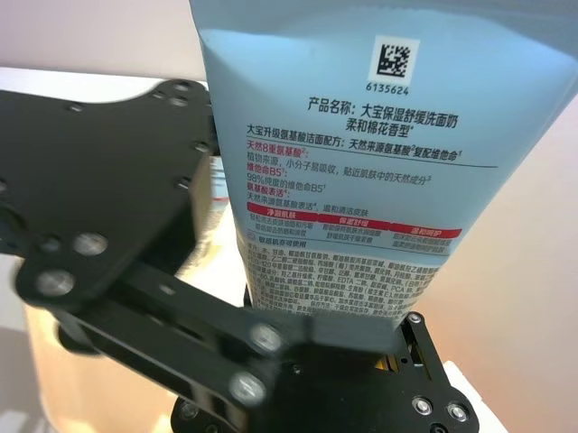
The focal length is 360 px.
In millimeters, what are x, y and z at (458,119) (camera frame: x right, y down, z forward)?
(32, -19, 68)

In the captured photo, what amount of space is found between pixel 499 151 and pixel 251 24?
2.13 inches

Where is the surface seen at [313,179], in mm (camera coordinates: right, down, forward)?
(5, -8, 81)

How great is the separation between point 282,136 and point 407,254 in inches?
1.80

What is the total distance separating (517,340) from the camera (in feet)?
1.048

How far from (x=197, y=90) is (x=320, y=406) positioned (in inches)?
4.61

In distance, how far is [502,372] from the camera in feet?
1.100

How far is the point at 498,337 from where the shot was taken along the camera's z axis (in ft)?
1.094

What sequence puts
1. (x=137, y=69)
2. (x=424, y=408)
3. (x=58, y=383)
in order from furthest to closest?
(x=137, y=69) > (x=58, y=383) > (x=424, y=408)

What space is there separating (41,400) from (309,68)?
33.4 cm

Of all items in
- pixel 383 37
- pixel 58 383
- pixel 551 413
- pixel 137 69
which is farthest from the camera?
pixel 137 69

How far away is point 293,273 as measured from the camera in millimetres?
102

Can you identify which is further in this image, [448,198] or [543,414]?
[543,414]

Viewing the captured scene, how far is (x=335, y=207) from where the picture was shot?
0.085 meters

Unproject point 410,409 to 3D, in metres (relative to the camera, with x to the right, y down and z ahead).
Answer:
(0.037, 0.059, 0.108)

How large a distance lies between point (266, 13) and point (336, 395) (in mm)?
106

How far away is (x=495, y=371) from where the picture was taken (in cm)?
34.1

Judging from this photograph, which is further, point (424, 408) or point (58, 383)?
point (58, 383)

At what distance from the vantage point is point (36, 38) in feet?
1.746

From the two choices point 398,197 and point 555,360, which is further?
point 555,360

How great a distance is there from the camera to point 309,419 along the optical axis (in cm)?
10.4

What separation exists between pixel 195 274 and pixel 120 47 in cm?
40.3

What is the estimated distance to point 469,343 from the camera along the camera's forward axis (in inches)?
14.12
